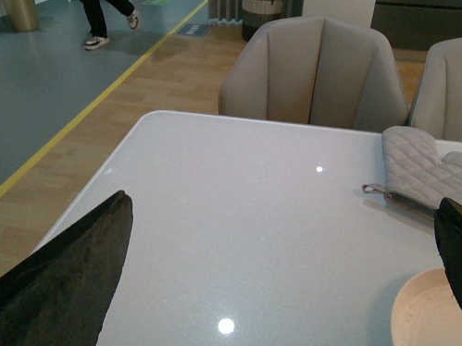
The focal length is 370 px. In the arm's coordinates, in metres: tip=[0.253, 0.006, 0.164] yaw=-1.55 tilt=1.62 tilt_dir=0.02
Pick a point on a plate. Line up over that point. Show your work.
Plate: pixel (428, 317)
Spot straight below the gripper: below the image
Error right in the image ≈ 0.214 m
Error up in the image ≈ 0.199 m
Image right, in the arm's axes = (cos(yaw), sin(yaw)) = (cos(-1.55), sin(-1.55)) = (0.021, -1.000)
Image up, in the arm's axes = (-sin(yaw), cos(yaw)) = (1.000, 0.021)
Move = error right * image right + error up * image up = 0.214 * (0.021, -1.000) + 0.199 * (1.000, 0.021) = (0.203, -0.210) m
Target = tip + move = (0.253, 0.006) + (0.203, -0.210) = (0.456, -0.204) m
Length of the move = sqrt(0.203^2 + (-0.210)^2) = 0.292 m
Lined up before the move (within 0.02 m)? 0.292 >= 0.02, so no
